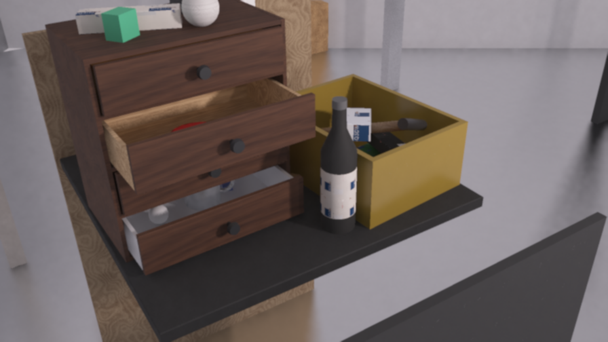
Input: please estimate depth for the ball at [158, 214]
A. 0.6 meters B. 1.3 meters
Output: B
Input: Let me know the depth of the block at [120, 24].
A. 1.1 meters B. 1.8 meters C. 3.0 meters
Output: A
Input: is pixel [345, 315] more distant from the lens than the bottle at [338, 174]
A. No B. Yes
Output: B
